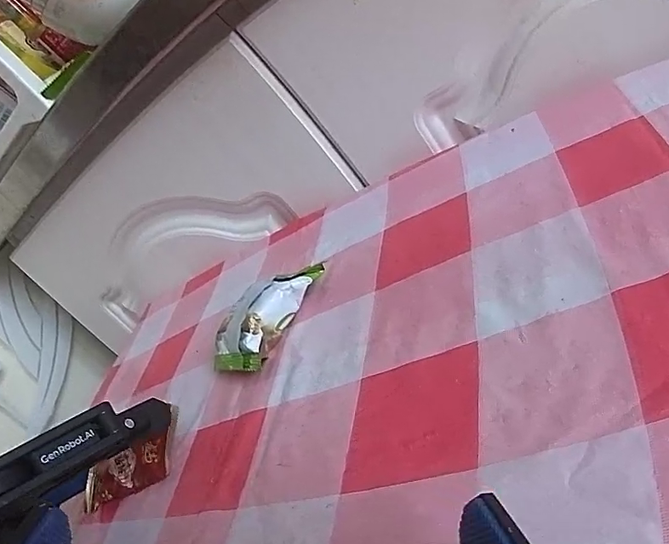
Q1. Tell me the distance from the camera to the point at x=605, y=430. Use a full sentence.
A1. Looking through the camera, the point at x=605, y=430 is about 14 centimeters away.

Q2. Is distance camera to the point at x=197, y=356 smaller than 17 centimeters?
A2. No

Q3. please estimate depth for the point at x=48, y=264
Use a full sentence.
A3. The scene depth at the point at x=48, y=264 is 52 centimeters.

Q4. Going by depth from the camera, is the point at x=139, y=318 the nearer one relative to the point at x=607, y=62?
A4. No

